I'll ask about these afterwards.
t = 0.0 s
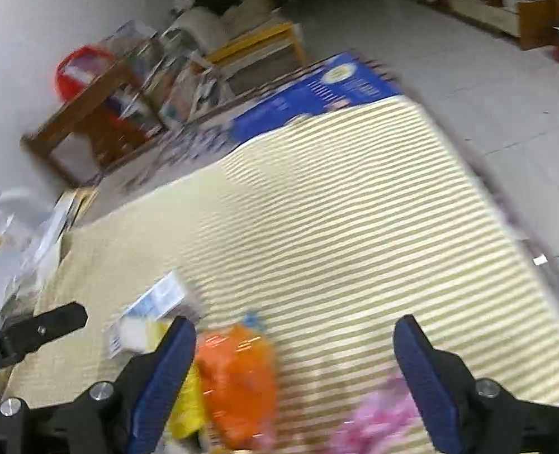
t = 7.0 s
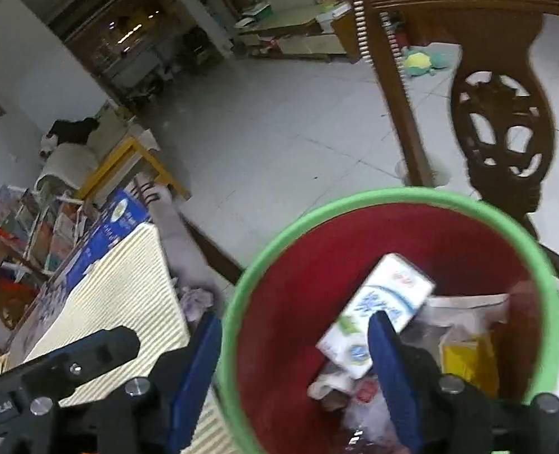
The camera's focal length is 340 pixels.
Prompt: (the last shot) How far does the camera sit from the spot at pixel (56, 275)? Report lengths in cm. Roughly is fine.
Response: The camera is 78 cm from the spot at pixel (56, 275).

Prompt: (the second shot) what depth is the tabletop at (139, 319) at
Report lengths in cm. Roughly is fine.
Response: Roughly 43 cm.

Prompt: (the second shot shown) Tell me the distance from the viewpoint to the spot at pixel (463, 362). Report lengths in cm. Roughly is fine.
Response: Maybe 22 cm.

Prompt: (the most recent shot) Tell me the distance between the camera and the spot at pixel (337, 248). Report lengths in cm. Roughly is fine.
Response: Approximately 31 cm.

